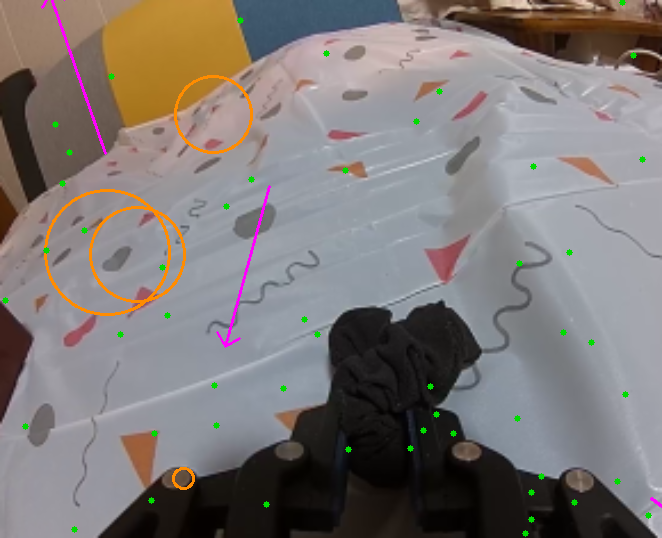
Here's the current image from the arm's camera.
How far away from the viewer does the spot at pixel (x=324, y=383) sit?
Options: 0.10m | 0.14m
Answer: 0.14m
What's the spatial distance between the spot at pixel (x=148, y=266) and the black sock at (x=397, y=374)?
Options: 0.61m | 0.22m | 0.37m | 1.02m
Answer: 0.22m
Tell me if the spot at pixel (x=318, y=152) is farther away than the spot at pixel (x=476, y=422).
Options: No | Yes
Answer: Yes
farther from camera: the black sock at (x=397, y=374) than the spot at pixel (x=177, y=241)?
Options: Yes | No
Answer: No
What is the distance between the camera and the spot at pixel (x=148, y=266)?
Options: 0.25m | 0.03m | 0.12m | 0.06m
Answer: 0.25m
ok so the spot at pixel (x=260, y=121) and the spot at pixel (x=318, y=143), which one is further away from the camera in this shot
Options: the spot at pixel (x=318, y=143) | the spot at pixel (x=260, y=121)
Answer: the spot at pixel (x=260, y=121)
